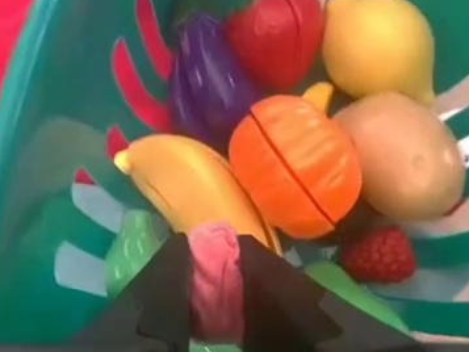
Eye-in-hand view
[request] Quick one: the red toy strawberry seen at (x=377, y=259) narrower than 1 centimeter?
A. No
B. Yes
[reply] A. No
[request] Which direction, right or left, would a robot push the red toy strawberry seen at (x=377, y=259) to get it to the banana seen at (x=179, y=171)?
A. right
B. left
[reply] B. left
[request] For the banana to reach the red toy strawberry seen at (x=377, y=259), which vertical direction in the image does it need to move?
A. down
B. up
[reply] A. down
